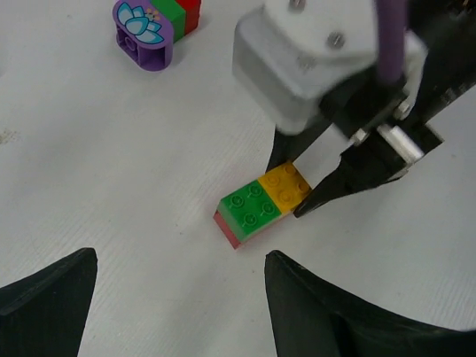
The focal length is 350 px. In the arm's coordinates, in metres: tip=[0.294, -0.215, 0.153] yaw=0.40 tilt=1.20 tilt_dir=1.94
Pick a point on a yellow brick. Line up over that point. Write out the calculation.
Yellow brick: at (284, 183)
Spot straight below the gripper: (169, 291)
Error right in the picture ≈ 0.080 m
Error up in the picture ≈ 0.071 m
Picture right, in the arm's axes = (cos(yaw), sin(yaw)) = (cos(0.40), sin(0.40)) = (0.921, 0.389)
Picture up, in the arm's axes = (-sin(yaw), cos(yaw)) = (-0.389, 0.921)
Move = error right * picture right + error up * picture up = 0.080 * (0.921, 0.389) + 0.071 * (-0.389, 0.921) = (0.046, 0.097) m
Target = tip + move = (0.294, -0.215) + (0.046, 0.097) = (0.340, -0.118) m
Distance to move = sqrt(0.046^2 + 0.097^2) = 0.107 m
Lined up to begin with (within 0.02 m)? 0.107 >= 0.02, so no
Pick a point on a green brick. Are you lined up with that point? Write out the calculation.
Green brick: at (248, 210)
Spot straight below the gripper: (169, 291)
Error right in the picture ≈ 0.053 m
Error up in the picture ≈ 0.050 m
Picture right, in the arm's axes = (cos(yaw), sin(yaw)) = (cos(0.40), sin(0.40)) = (0.921, 0.389)
Picture up, in the arm's axes = (-sin(yaw), cos(yaw)) = (-0.389, 0.921)
Move = error right * picture right + error up * picture up = 0.053 * (0.921, 0.389) + 0.050 * (-0.389, 0.921) = (0.029, 0.067) m
Target = tip + move = (0.294, -0.215) + (0.029, 0.067) = (0.323, -0.148) m
Distance to move = sqrt(0.029^2 + 0.067^2) = 0.073 m
Lined up (within 0.02 m)? 0.073 >= 0.02, so no
